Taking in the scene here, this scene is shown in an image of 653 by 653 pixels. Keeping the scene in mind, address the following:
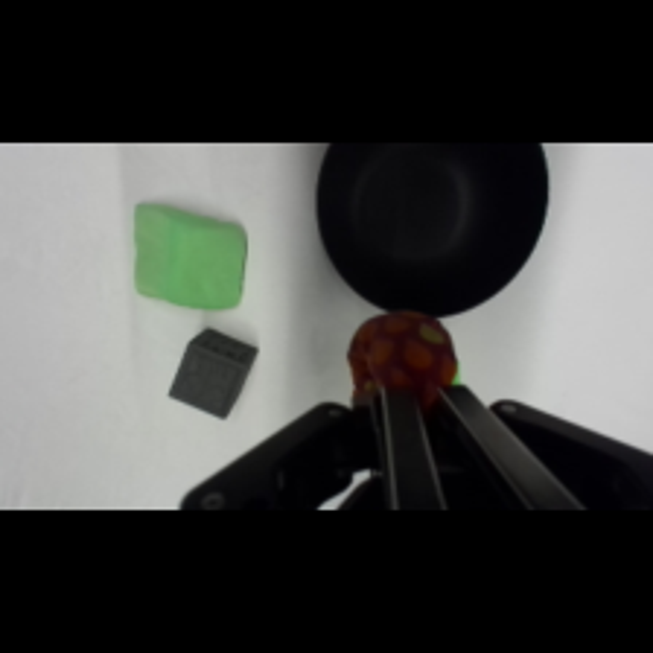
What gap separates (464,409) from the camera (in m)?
0.106

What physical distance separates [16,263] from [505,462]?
43.5 centimetres

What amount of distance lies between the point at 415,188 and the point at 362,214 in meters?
0.053

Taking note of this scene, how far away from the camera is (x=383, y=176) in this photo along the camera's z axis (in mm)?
319

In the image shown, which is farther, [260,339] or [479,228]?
[260,339]

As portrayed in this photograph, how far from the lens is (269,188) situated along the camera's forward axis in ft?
1.060

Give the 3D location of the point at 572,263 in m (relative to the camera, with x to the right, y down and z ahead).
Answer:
(0.238, -0.065, 0.342)

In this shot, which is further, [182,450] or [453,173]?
[182,450]

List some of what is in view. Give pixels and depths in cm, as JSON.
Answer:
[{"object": "red ball", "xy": [403, 357], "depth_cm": 13.0}]

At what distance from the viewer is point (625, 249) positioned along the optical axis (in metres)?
0.339

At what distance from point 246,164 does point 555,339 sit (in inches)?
13.66

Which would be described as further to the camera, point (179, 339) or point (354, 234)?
point (179, 339)

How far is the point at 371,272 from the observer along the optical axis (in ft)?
1.041

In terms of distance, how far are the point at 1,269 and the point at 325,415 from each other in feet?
1.299

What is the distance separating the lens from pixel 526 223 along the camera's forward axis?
11.28 inches

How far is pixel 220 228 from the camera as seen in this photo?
0.303 meters

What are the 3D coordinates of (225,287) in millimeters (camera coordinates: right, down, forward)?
(-93, -40, 323)

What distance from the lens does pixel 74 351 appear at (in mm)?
357
